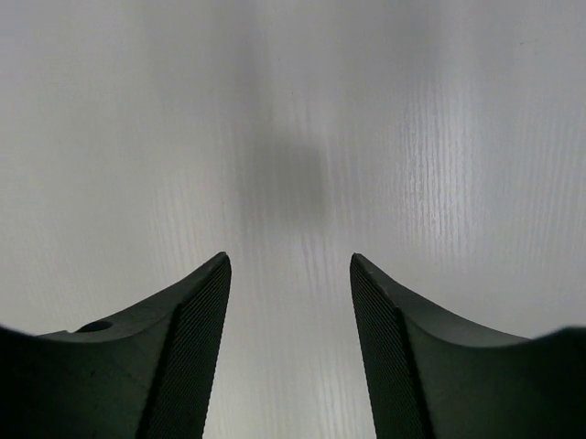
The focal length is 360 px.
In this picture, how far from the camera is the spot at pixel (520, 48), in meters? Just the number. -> 0.179
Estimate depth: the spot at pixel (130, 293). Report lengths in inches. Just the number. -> 9.6
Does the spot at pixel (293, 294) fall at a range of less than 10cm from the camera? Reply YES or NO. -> NO
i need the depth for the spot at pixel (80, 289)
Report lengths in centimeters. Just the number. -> 24.7
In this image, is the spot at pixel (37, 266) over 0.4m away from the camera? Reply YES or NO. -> NO
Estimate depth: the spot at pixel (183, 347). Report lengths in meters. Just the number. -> 0.086
